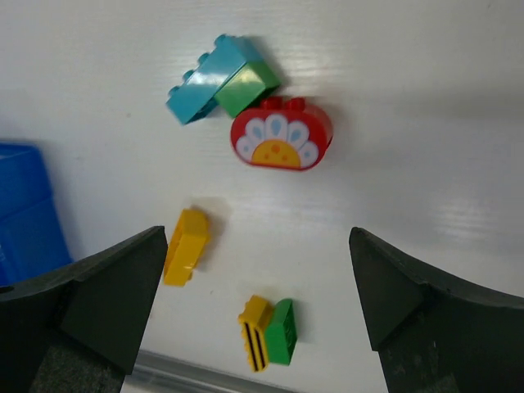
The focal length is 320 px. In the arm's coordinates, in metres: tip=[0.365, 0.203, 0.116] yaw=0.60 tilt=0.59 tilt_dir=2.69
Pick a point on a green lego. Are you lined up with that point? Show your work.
Green lego: pixel (255, 81)
Going straight down, the gripper lands at: (305, 173)
Offset right in the image: about -0.024 m
Offset up in the image: about 0.065 m
Image right, in the arm's axes = (cos(yaw), sin(yaw)) = (cos(0.60), sin(0.60)) = (0.825, 0.565)
Image up, in the arm's axes = (-sin(yaw), cos(yaw)) = (-0.565, 0.825)
Move = offset right * image right + offset up * image up = -0.024 * (0.825, 0.565) + 0.065 * (-0.565, 0.825) = (-0.057, 0.040) m
Target = tip + move = (0.365, 0.203) + (-0.057, 0.040) = (0.308, 0.243) m
Distance to move = sqrt((-0.057)^2 + 0.040^2) = 0.070 m
Lined up (within 0.02 m)? 0.070 >= 0.02, so no
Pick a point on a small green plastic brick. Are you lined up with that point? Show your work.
Small green plastic brick: pixel (281, 332)
Going straight down, the gripper lands at: (305, 173)
Offset right in the image: about -0.009 m
Offset up in the image: about -0.130 m
Image right, in the arm's axes = (cos(yaw), sin(yaw)) = (cos(0.60), sin(0.60)) = (0.825, 0.565)
Image up, in the arm's axes = (-sin(yaw), cos(yaw)) = (-0.565, 0.825)
Move = offset right * image right + offset up * image up = -0.009 * (0.825, 0.565) + (-0.130) * (-0.565, 0.825) = (0.066, -0.112) m
Target = tip + move = (0.365, 0.203) + (0.066, -0.112) = (0.431, 0.091) m
Distance to move = sqrt(0.066^2 + (-0.112)^2) = 0.130 m
Lined up (within 0.02 m)? 0.130 >= 0.02, so no
